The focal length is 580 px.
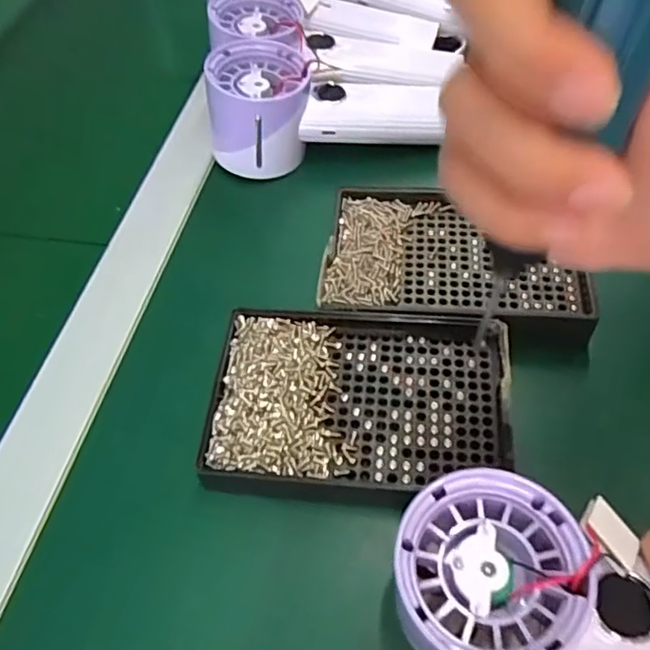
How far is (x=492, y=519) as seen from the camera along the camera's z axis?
8.22 inches

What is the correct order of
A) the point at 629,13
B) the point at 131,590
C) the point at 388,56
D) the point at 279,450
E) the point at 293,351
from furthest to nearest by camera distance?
the point at 131,590
the point at 388,56
the point at 293,351
the point at 279,450
the point at 629,13

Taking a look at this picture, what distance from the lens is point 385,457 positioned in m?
0.259

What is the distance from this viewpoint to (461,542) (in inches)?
8.08

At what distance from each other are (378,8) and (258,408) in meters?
0.333

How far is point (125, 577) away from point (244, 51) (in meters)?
0.392

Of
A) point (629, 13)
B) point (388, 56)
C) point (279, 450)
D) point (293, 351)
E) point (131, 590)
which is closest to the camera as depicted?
point (629, 13)

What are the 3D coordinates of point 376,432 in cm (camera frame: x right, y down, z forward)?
(2.4, 5.0, 26.6)

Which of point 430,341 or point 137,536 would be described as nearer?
point 430,341

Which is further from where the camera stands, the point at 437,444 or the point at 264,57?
the point at 264,57

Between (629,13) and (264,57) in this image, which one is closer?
(629,13)

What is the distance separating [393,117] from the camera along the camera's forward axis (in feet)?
1.194

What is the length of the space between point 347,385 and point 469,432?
0.061 metres

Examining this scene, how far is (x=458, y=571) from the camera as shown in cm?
20.0

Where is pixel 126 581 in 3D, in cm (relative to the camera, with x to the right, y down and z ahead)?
(-15.3, 19.8, 44.6)

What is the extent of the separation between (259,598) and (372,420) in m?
0.279

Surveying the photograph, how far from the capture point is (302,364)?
28.3 cm

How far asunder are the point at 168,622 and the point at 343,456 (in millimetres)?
286

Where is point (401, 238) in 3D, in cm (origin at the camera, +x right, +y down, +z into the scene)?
(4.4, -4.9, 32.8)

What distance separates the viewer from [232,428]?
0.263m

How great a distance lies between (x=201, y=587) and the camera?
46.4cm

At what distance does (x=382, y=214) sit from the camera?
338 mm

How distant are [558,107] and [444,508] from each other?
140mm
